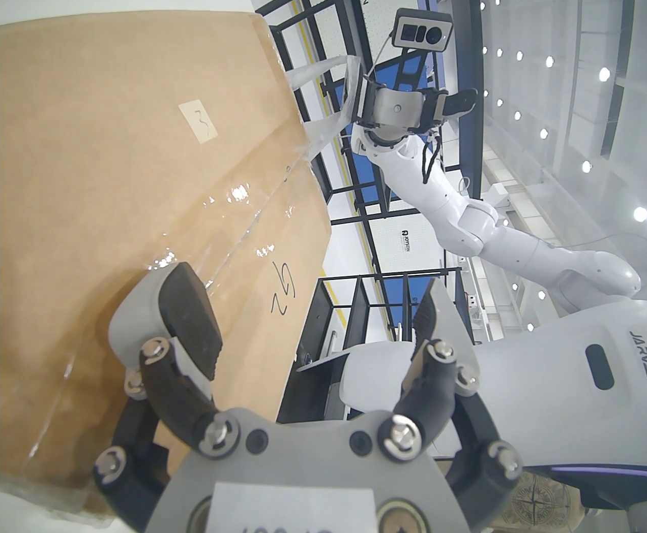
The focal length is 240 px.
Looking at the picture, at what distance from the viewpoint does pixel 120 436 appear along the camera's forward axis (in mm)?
61

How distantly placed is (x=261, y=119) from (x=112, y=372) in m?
0.191

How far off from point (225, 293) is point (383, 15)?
2.941 meters

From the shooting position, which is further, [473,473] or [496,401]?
[496,401]

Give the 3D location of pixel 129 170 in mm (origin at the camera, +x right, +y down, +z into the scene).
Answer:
(-77, -38, 91)

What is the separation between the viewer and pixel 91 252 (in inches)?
3.01

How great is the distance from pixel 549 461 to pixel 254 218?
1.728ft

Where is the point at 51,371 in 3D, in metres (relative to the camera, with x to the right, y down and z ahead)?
(-0.082, 0.032, 0.062)

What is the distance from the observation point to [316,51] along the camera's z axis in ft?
7.832

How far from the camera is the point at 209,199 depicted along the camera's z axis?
0.132m

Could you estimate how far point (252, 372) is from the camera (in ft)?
0.506

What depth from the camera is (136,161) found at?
93mm

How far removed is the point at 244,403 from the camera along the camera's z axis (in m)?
0.146

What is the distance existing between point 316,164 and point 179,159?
4.171ft

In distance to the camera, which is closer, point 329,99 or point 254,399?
point 254,399

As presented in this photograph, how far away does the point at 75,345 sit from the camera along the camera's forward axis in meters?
0.069

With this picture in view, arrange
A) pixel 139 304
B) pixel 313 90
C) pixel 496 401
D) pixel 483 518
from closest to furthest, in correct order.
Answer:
1. pixel 483 518
2. pixel 139 304
3. pixel 496 401
4. pixel 313 90

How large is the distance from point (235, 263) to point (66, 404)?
0.329ft

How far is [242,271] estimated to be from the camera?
15.7 cm

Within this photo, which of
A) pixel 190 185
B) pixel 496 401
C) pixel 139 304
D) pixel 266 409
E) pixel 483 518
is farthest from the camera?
pixel 496 401

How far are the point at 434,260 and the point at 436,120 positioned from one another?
3503mm

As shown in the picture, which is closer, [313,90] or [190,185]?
[190,185]

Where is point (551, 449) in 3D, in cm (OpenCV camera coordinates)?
(33.2, 26.4, 32.9)
